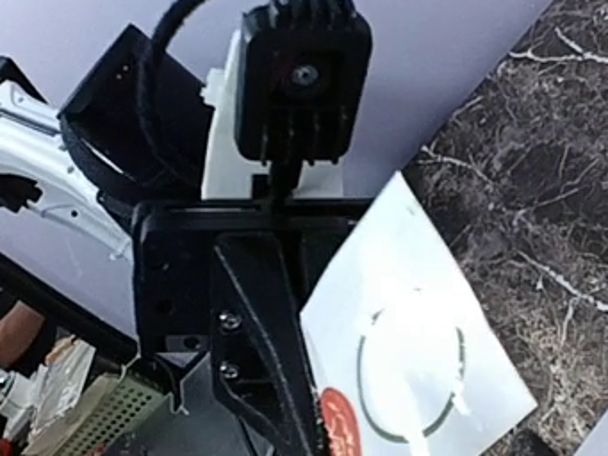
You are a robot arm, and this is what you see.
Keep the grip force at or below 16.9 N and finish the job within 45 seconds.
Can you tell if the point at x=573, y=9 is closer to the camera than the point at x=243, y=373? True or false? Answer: false
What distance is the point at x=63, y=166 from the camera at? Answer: around 38.1 centimeters
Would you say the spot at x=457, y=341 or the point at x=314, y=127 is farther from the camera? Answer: the point at x=314, y=127
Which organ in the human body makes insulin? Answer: The pancreas makes insulin.
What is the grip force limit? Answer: The grip force limit is 16.9 N.
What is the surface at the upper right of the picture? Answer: It is a dark, marble-patterned surface with pale veins.
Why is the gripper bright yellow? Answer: The gripper isn't yellow; it is black.
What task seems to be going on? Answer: A black robotic gripper seems to be handling a flat white paper-like item.
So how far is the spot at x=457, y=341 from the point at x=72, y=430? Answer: around 87.0 centimeters
